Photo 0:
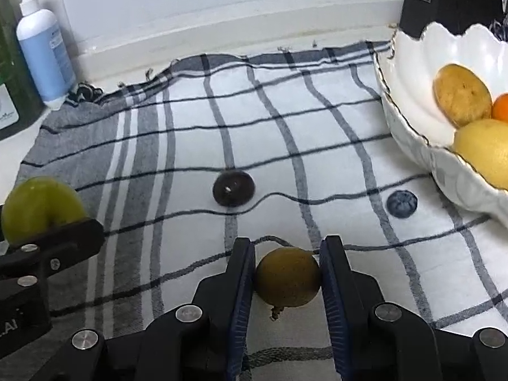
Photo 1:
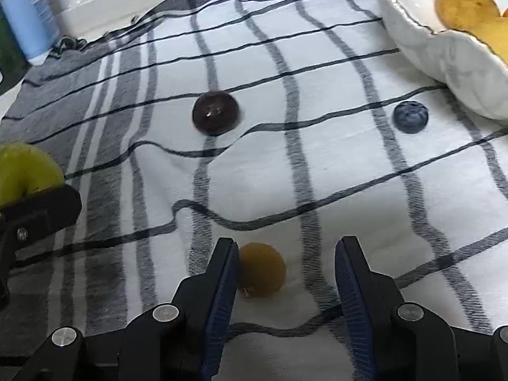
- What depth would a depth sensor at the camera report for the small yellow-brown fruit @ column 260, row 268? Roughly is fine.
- 5 inches.
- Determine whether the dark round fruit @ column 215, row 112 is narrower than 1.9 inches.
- Yep.
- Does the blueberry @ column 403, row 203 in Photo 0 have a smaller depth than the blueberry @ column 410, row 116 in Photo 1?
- Nope.
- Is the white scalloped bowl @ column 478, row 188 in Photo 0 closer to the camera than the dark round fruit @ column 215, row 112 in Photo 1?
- Yep.
